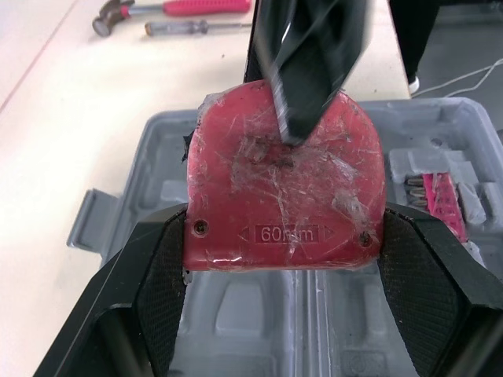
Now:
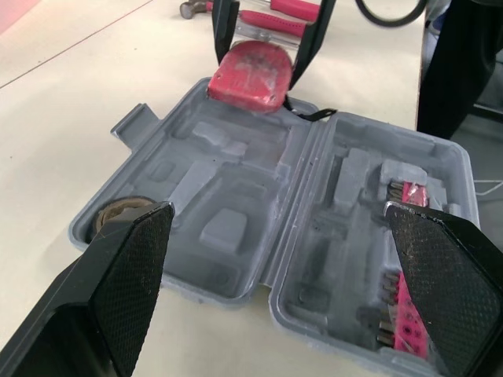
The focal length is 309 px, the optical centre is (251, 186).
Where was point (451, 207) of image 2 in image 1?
[487, 188]
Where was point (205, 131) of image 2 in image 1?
[175, 190]
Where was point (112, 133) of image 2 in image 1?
[70, 245]
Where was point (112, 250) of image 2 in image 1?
on the gripper
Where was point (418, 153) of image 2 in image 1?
[424, 124]
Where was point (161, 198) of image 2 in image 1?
hidden
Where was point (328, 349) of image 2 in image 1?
out of view
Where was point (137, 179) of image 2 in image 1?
hidden
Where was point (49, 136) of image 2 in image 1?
[4, 259]
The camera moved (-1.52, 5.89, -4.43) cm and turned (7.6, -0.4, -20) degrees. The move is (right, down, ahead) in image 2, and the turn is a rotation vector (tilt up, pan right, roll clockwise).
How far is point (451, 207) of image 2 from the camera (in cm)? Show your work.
In image 1: (487, 188)
Lens distortion: too large to triangulate
Depth: about 22.4 cm
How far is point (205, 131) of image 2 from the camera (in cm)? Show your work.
In image 1: (175, 190)
Lens distortion: small
Corrected for the turn = (175, 190) rotated by (-7.6, 0.4, 20) degrees = (173, 204)
Disparity in y = 204 - 131 = 73 px
Pixels from centre = 204 - 186 = 18 px
Depth = (focal length * move down - pixels from centre * move ahead) / disparity = (309 * 5.89 - 18 * (-4.43)) / 73 = (1820.01 - (-79.74)) / 73 = 1899.75 / 73 = 26.0 cm
